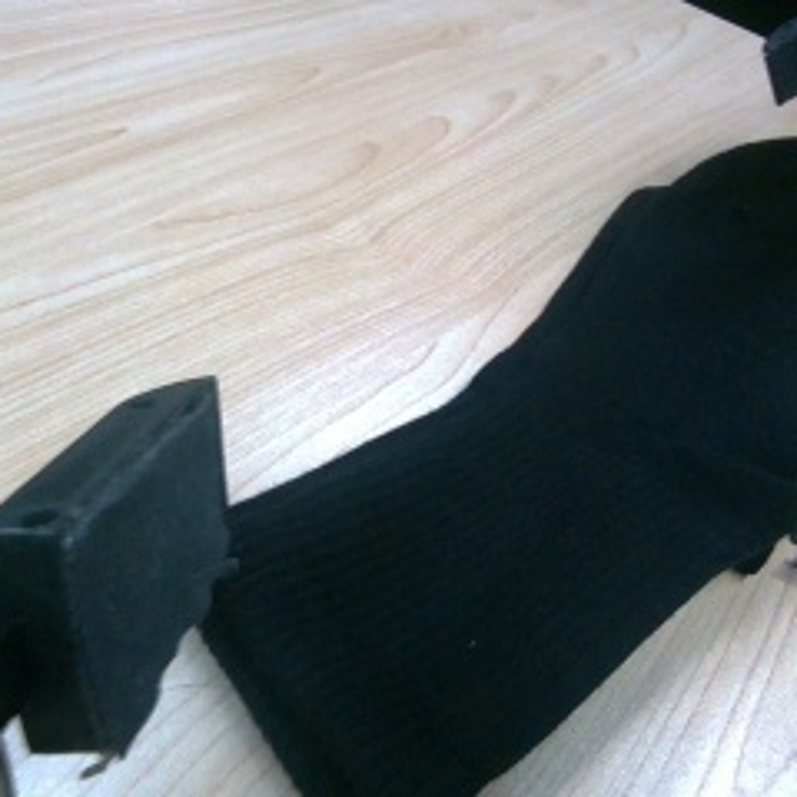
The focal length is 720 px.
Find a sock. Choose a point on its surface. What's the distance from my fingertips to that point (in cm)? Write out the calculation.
Where the fingertips would meet: at (506, 447), depth: about 11.4 cm
Sock: at (466, 566), depth: about 16.3 cm
Forward = object depth - fingertip depth = 16.3 - 11.4 = 4.9 cm
Right of the fingertips: about -0.5 cm
Down from the fingertips: about 3.0 cm
Distance = sqrt(forward^2 + right^2 + down^2) = sqrt(4.9^2 + (-0.5)^2 + 3.0^2) = 5.8 cm
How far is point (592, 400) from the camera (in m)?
0.21
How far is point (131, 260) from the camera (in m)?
0.22
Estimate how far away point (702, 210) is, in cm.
27.4
